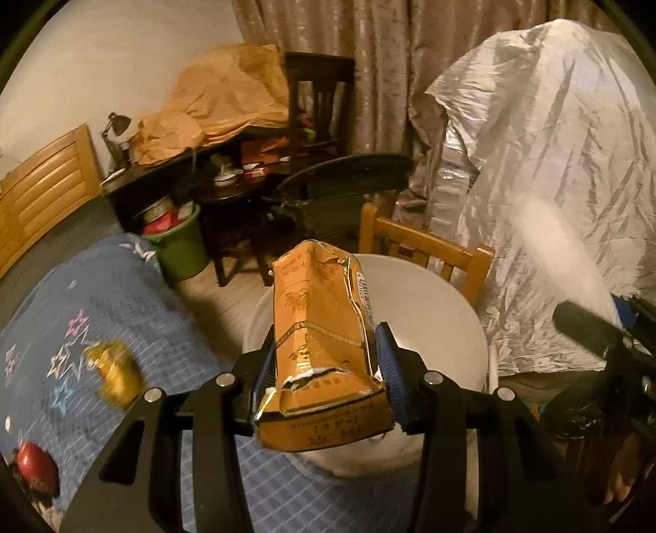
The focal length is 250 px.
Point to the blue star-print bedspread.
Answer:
(102, 295)

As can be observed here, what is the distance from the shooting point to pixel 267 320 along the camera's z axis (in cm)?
27.4

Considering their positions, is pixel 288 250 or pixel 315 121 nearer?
pixel 315 121

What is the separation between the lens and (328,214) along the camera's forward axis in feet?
3.249

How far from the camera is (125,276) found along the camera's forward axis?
381 mm

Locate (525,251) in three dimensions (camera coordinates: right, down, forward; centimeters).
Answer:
(35.2, -3.4, 35.3)

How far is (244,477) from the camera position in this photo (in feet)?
0.472

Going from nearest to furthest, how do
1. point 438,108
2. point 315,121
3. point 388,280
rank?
point 388,280, point 438,108, point 315,121

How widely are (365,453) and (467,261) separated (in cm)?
33.2

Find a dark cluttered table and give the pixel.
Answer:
(230, 189)

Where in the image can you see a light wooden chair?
[429,251]

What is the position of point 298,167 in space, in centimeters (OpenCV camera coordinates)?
(-14.8, -48.1, 109.7)

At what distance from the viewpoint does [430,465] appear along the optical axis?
0.141ft

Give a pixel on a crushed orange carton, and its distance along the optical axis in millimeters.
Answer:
(323,349), 88 millimeters

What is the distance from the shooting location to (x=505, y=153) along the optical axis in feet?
1.028

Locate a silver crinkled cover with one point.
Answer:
(553, 184)

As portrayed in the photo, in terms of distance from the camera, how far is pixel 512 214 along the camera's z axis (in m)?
0.346

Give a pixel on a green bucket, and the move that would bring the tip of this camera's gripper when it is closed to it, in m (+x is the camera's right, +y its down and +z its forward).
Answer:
(180, 245), offset (-0.717, -0.155, 0.914)

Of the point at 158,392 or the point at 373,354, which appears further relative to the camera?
the point at 373,354

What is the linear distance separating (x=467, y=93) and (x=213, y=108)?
124.8 cm

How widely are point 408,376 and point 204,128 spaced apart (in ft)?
4.604

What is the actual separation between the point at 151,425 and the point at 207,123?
144.6 cm

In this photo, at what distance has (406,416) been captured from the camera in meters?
0.065
